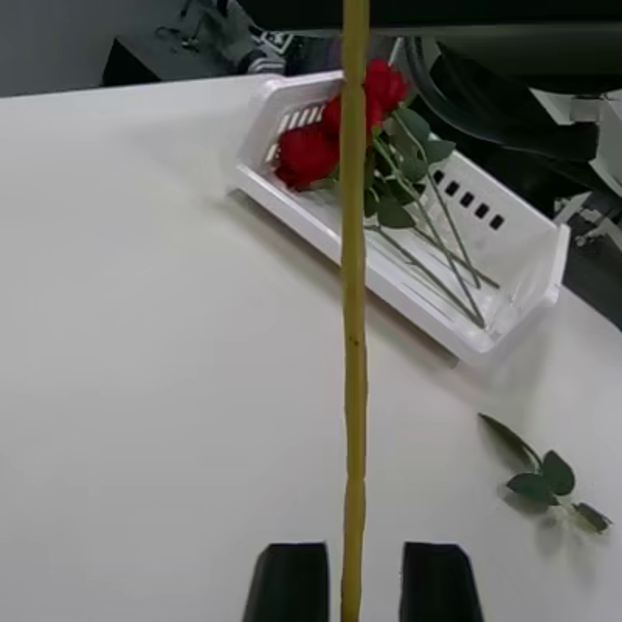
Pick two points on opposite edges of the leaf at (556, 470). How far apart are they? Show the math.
Physical size: about 3.8 cm
Opposite edges: (546, 455), (570, 491)
Size in the image = sqrt((570 - 546)^2 + (491 - 455)^2) = 43 px
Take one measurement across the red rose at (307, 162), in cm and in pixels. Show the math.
Physical size: about 6.2 cm
Opposite edges: (299, 129), (313, 181)
Size in the image = sqrt((313 - 299)^2 + (181 - 129)^2) = 54 px
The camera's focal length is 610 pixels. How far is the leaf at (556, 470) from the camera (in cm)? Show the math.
Depth = focal length * physical size / size in the image = 610 * 3.8 / 43 = 53.9 cm
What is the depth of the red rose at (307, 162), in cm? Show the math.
Depth = focal length * physical size / size in the image = 610 * 6.2 / 54 = 70.0 cm
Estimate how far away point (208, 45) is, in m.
2.409
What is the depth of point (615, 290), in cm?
353.1
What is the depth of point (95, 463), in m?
0.352
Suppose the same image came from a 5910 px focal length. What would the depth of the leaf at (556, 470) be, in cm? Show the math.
Depth = focal length * physical size / size in the image = 5910 * 3.8 / 43 = 522.3 cm
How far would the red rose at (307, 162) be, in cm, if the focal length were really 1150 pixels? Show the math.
Depth = focal length * physical size / size in the image = 1150 * 6.2 / 54 = 132.0 cm
